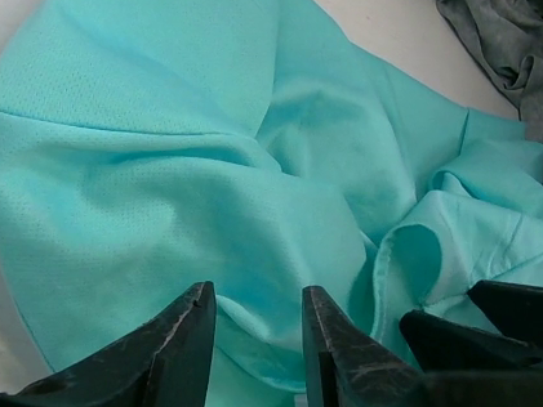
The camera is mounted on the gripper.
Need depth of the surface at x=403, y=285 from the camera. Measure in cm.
25.1 centimeters

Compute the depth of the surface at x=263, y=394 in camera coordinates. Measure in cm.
21.2 centimeters

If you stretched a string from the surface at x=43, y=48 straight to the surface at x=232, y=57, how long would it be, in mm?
77 millimeters

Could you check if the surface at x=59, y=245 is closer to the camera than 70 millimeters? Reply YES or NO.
NO

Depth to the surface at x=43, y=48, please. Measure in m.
0.164 meters

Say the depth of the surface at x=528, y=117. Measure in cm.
46.1 centimeters

